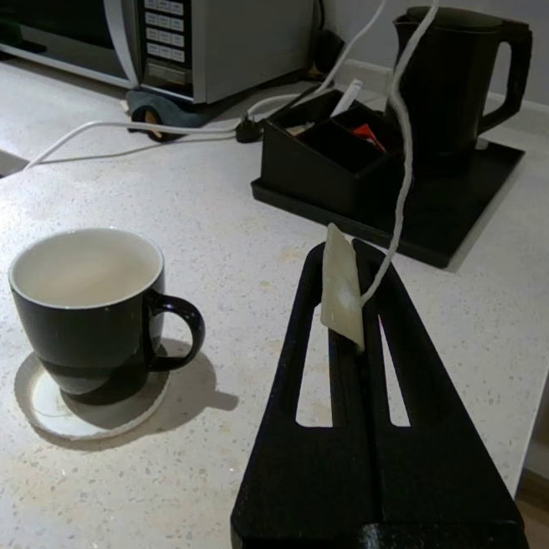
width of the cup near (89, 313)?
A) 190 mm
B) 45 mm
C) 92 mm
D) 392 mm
C) 92 mm
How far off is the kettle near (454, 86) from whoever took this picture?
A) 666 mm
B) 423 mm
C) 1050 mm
A) 666 mm
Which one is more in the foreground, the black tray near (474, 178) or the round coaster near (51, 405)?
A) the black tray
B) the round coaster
B) the round coaster
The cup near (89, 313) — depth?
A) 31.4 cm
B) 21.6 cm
A) 31.4 cm
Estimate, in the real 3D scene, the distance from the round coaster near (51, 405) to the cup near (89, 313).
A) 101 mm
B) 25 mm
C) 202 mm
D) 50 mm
A) 101 mm
